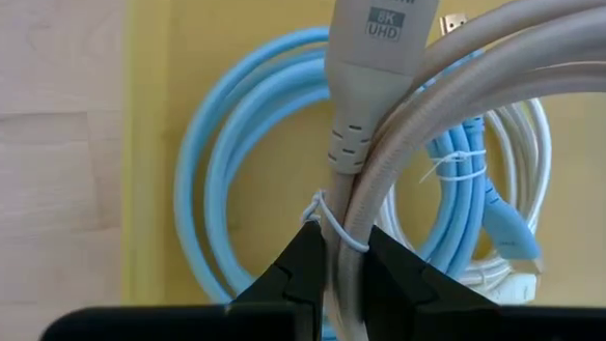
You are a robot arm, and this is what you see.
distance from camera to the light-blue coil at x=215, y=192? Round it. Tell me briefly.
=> About 12cm.
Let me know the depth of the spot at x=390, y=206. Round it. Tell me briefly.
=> 16cm or so.
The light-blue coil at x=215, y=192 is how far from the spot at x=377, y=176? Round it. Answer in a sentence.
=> The distance is about 6cm.
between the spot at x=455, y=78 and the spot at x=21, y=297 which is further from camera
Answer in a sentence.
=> That's the spot at x=21, y=297.
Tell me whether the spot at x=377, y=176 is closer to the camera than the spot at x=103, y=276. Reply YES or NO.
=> YES
